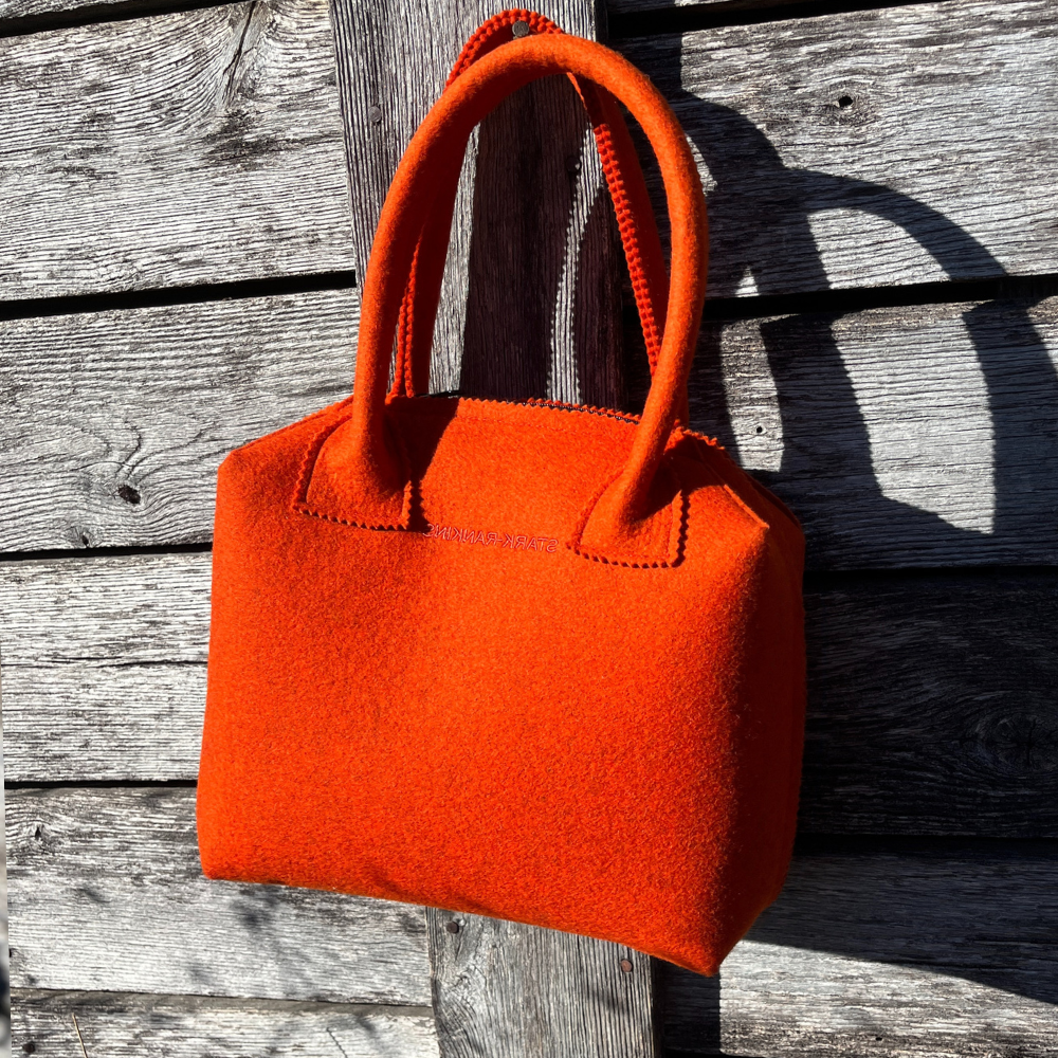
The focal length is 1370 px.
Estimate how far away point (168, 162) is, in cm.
88.4
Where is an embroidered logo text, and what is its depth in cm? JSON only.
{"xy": [494, 539], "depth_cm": 71.3}
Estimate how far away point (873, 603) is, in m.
0.83
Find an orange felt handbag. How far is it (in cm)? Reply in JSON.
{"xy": [509, 604], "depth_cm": 70.7}
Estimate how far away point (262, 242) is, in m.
0.88
